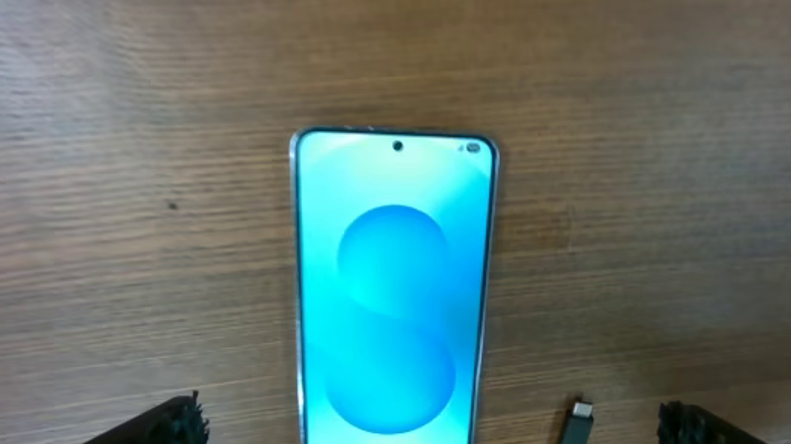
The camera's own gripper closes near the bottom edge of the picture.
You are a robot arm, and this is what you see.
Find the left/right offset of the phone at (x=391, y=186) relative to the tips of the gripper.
17 mm to the left, roughly.
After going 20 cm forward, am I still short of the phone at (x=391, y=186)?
no
